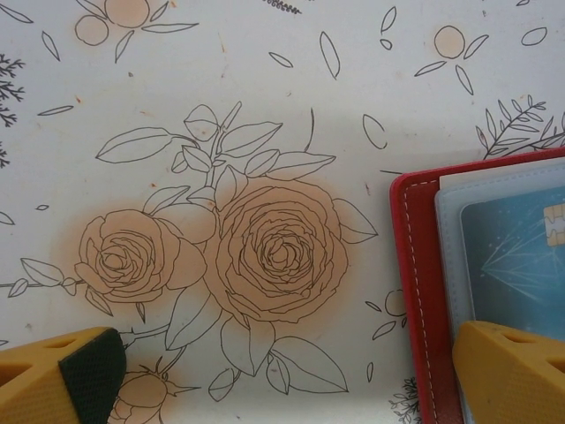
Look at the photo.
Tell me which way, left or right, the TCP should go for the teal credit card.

right

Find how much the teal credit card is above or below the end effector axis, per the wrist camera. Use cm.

up 2.6cm

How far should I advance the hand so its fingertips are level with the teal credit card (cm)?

1.3cm

